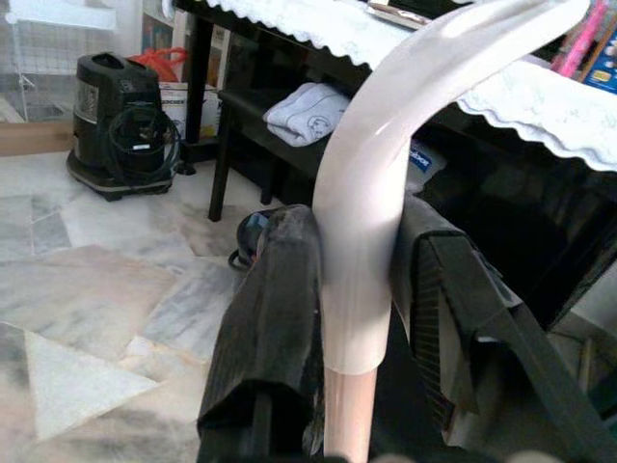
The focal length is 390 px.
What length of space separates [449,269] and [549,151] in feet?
2.732

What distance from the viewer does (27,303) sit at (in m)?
0.885

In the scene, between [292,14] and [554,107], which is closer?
[554,107]

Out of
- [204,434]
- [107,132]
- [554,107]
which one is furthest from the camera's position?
[107,132]

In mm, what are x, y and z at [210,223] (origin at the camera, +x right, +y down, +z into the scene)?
(-339, -3, 1313)

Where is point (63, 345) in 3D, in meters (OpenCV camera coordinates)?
(-0.537, 0.265, 0.831)

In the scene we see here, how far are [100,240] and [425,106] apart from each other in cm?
121.2

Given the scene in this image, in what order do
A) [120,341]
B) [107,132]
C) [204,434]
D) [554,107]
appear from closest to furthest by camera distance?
[204,434] < [554,107] < [120,341] < [107,132]

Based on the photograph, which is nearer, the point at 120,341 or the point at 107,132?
the point at 120,341

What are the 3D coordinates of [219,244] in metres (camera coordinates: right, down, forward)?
(-0.292, 0.065, 1.238)

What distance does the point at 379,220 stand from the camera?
0.083 m

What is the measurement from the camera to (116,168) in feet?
3.942

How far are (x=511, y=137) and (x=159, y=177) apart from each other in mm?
1064

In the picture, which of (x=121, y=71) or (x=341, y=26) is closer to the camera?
(x=341, y=26)

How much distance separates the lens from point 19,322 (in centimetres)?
84.5

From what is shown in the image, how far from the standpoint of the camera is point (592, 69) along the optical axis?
2.449 feet

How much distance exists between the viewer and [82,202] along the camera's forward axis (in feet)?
4.007

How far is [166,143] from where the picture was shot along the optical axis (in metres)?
1.285

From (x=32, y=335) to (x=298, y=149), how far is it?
0.734 m

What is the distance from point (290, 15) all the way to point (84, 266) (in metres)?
0.853

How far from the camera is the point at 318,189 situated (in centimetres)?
8.7

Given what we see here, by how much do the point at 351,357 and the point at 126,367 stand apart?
87.6 centimetres

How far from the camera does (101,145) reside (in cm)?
117.8
